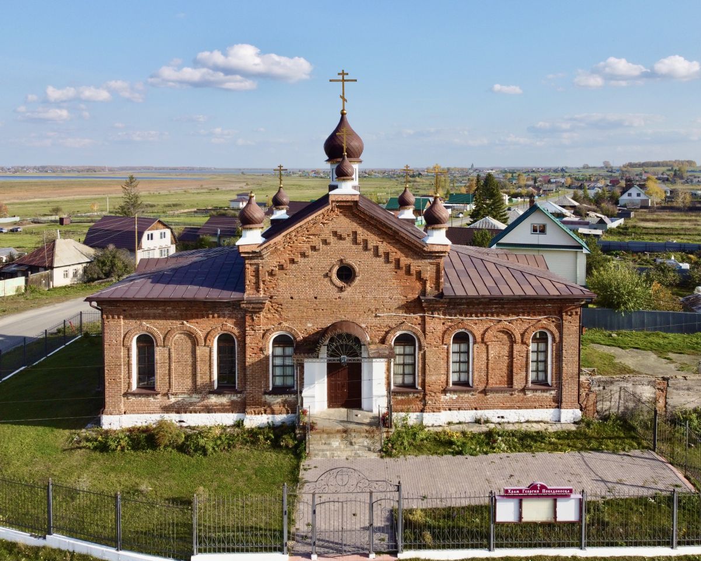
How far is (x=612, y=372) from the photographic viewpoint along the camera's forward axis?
931 inches

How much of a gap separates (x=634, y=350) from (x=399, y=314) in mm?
13586

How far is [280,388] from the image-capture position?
1916 cm

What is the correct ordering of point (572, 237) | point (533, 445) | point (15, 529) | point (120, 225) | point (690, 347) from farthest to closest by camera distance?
1. point (120, 225)
2. point (572, 237)
3. point (690, 347)
4. point (533, 445)
5. point (15, 529)

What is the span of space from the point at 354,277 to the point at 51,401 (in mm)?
11041

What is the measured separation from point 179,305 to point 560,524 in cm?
1156

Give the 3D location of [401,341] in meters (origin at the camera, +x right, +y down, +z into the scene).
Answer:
(1.51, 1.82, 19.23)

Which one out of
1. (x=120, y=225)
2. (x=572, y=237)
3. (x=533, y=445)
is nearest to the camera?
(x=533, y=445)

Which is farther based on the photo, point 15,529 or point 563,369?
point 563,369

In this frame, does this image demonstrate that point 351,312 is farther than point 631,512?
Yes

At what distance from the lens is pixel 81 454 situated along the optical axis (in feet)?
57.1

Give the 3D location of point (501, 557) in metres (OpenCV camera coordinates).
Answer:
(2.99, 5.49, 12.77)

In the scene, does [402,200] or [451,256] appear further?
[402,200]

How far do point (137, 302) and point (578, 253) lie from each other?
3063cm

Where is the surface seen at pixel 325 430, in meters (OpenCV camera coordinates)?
(-0.72, 4.24, 18.23)

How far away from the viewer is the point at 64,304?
4109 cm

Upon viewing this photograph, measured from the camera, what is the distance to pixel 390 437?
1812cm

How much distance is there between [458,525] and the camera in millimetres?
13648

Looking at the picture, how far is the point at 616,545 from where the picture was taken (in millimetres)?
13148

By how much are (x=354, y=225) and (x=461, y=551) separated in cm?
920

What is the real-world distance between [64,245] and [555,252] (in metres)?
35.6

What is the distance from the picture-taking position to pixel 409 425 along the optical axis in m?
19.0

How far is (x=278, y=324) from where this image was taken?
740 inches
